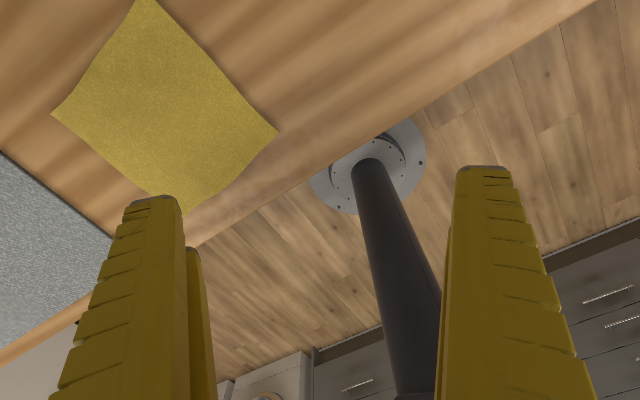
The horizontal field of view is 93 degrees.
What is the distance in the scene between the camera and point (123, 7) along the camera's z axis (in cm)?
35.3

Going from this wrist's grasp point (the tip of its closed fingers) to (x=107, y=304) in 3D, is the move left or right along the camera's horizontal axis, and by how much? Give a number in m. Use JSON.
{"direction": "left", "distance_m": 0.056}

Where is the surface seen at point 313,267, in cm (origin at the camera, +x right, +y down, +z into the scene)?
(-3.7, 38.6, 174.2)

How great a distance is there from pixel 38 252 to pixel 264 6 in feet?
1.826

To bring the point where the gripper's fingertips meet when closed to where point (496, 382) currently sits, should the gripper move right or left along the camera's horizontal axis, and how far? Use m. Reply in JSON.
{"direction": "right", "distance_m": 0.033}

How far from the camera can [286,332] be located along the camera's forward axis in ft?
6.687

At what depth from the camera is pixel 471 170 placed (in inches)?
4.95

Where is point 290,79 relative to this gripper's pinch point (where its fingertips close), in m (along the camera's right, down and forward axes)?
(-0.037, -0.165, 0.248)

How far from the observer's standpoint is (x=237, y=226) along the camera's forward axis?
5.220 ft

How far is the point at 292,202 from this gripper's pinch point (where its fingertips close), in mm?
1379

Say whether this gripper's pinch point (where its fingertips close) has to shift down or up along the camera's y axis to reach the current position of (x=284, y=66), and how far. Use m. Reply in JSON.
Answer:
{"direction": "up", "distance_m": 0.179}

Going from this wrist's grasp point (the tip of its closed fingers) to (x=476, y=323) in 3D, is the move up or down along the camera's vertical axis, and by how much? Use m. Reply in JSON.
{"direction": "down", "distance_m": 0.018}

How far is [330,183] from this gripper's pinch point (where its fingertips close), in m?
1.271

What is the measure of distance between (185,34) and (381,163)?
965 mm

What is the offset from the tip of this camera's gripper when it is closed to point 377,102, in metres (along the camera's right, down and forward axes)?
(0.078, -0.141, 0.264)

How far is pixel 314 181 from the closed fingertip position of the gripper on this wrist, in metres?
1.265

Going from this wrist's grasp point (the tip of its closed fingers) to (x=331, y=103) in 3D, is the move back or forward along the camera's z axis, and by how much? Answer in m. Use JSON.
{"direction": "forward", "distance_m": 0.264}

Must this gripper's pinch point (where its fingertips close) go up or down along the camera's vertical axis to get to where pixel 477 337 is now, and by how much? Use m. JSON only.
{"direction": "down", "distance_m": 0.019}

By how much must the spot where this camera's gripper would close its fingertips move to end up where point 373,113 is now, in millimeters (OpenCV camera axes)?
(74, -128, 271)

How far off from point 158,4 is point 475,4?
0.365 meters
